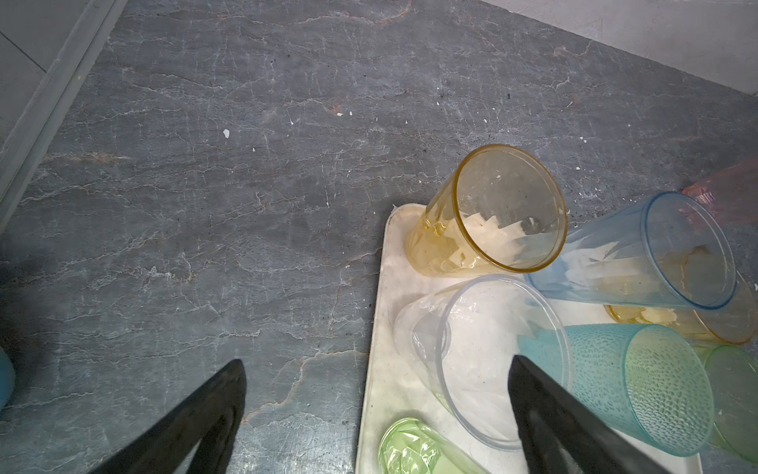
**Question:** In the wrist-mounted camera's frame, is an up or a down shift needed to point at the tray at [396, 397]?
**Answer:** down

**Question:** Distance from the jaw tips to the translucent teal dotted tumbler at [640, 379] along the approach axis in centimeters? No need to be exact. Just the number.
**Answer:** 6

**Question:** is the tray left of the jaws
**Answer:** Nope.

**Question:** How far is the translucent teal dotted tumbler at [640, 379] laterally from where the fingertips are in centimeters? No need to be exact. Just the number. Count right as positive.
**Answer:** 19

